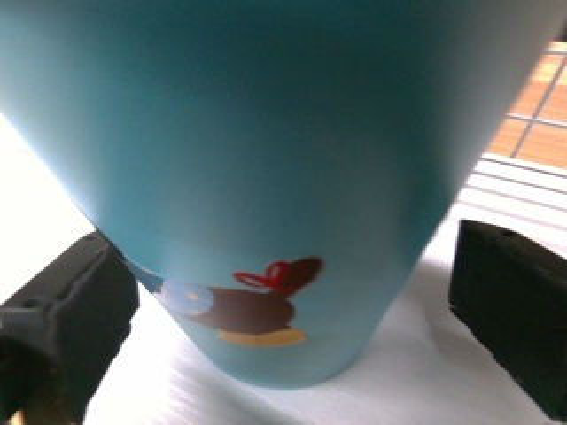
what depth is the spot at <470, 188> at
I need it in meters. Around 0.180 m.
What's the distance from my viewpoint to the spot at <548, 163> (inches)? I'd say 7.6 in.
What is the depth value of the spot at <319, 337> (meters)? The spot at <319, 337> sits about 0.082 m away.
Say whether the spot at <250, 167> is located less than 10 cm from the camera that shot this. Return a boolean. True
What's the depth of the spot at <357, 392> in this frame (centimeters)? It's roughly 12.2 cm from the lens.
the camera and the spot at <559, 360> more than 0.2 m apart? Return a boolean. False
